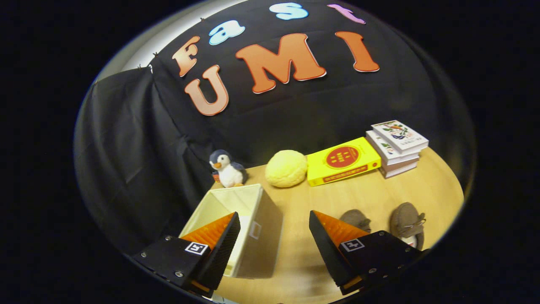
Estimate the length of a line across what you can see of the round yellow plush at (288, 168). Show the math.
Physical size ≈ 14.8 cm
Endpoints: (265, 168), (306, 168)
Size in pixels = 306 - 265 = 41 px
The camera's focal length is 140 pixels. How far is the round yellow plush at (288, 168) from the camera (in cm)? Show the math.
Distance = focal length × physical size / size in pixels = 140 × 14.8 / 41 = 50.5 cm
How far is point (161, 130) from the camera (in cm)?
78.7
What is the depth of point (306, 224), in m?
0.348
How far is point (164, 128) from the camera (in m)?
0.802
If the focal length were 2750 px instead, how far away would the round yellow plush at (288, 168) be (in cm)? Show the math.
Distance = focal length × physical size / size in pixels = 2750 × 14.8 / 41 = 992.7 cm
